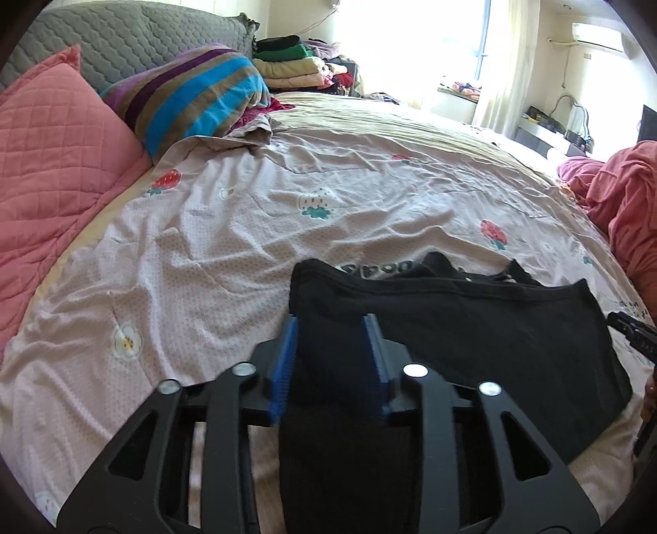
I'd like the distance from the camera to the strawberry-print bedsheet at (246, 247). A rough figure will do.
10 inches.
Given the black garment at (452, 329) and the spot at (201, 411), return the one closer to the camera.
The spot at (201, 411).
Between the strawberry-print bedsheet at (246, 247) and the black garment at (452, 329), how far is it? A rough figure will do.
8 inches.
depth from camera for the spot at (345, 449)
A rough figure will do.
5 inches.
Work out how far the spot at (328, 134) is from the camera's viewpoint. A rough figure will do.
22 inches.
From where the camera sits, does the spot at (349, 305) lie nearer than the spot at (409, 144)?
Yes.
